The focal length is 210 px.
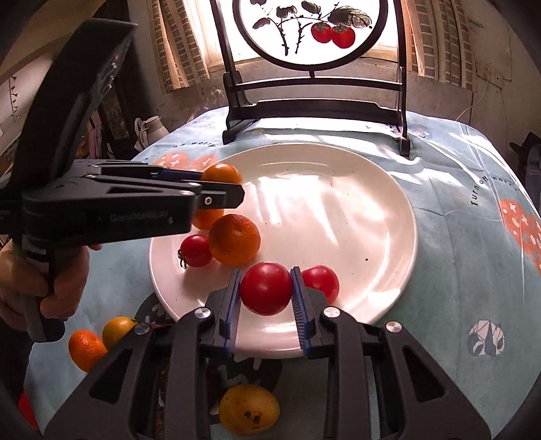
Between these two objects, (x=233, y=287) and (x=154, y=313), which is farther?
(x=154, y=313)

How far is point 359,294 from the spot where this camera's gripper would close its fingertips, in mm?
70

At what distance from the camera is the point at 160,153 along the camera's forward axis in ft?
1.357

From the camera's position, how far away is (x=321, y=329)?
0.073 meters

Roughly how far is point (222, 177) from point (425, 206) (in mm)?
223

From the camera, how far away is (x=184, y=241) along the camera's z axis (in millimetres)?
177

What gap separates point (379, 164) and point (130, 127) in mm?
1595

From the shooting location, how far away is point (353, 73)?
0.712 metres

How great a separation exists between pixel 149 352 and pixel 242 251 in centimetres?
11.4

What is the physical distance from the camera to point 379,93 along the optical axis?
0.723m

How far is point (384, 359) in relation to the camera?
0.054 meters

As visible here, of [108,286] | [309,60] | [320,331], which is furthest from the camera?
[309,60]

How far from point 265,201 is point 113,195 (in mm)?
187

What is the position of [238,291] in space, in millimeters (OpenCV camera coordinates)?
(-15, 37, 104)

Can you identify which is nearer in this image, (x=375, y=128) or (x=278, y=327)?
(x=278, y=327)

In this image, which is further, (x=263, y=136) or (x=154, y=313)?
(x=263, y=136)

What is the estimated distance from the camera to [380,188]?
0.652 ft

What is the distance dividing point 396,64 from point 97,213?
107.0 cm

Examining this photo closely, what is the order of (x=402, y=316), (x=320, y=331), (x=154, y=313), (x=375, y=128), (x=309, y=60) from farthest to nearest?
(x=375, y=128)
(x=309, y=60)
(x=154, y=313)
(x=402, y=316)
(x=320, y=331)

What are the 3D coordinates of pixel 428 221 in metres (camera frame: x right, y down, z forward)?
(0.173, 0.000, 0.176)

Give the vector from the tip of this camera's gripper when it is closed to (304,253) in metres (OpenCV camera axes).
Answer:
(0.031, -0.008, 0.050)

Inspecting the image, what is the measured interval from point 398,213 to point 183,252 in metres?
0.201

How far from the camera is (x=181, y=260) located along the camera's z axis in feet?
0.569

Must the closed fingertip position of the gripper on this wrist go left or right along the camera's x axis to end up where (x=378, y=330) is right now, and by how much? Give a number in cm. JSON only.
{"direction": "right", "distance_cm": 4.6}

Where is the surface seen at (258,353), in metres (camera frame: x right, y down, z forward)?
(-0.006, 0.076, 0.102)

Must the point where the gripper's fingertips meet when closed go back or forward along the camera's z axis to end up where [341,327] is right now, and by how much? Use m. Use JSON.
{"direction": "back", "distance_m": 0.060}

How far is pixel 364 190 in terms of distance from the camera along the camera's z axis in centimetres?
21.6
